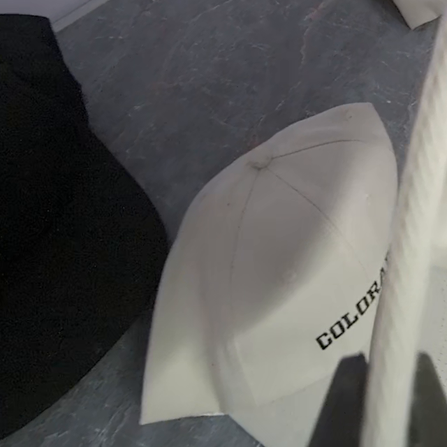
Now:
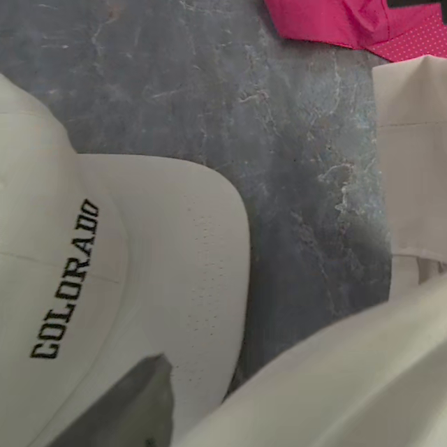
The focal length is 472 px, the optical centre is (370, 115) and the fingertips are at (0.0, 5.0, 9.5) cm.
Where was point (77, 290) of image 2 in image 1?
[365, 308]
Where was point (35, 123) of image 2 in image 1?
[391, 164]
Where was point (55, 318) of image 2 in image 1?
[344, 322]
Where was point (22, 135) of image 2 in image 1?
[387, 172]
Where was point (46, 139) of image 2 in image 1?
[393, 180]
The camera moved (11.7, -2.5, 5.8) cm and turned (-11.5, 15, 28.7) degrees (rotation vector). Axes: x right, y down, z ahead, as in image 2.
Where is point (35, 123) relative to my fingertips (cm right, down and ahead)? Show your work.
Same point in image 1: (391, 164)
Lens distortion: small
Without the rotation = (391, 164) rotated by (11.5, -15, -28.7) degrees = (268, 87)
Shift in x = 268 - 35 = 233 px
Pixels from centre = 268 - 370 = -102 px
Depth = (focal length * move right - pixels from centre * move ahead) / shift = (472 * 11.7 - (-102) * 5.8) / 233 = (5522.4 - (-591.6)) / 233 = 6114 / 233 = 26.2 cm
Right of the camera = (x - centre x) * depth / focal length = (35 - 370) * 26.2 / 472 = -18.6 cm
Down from the camera = (y - centre y) * depth / focal length = (123 - 115) * 26.2 / 472 = 0.4 cm
Offset = (right, down, depth) - fingertips = (-18.6, 0.4, 26.2) - (0.0, 5.0, 9.5) = (-18.6, -4.6, 16.7) cm
Between the fingers? no
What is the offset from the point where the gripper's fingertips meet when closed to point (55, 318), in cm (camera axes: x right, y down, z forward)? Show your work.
Same point in image 1: (344, 322)
Lens distortion: small
Without the rotation = (344, 322) rotated by (11.5, -15, -28.7) degrees = (304, 241)
Shift in x = 304 - 55 = 249 px
Pixels from centre = 304 - 370 = -66 px
Depth = (focal length * move right - pixels from centre * move ahead) / shift = (472 * 11.7 - (-66) * 5.8) / 249 = (5522.4 - (-382.8)) / 249 = 5905.2 / 249 = 23.7 cm
Right of the camera ≈ -15.9 cm
Down from the camera ≈ 9.6 cm
Offset = (right, down, depth) - fingertips = (-15.9, 9.6, 23.7) - (0.0, 5.0, 9.5) = (-15.9, 4.6, 14.2) cm
Between the fingers? no
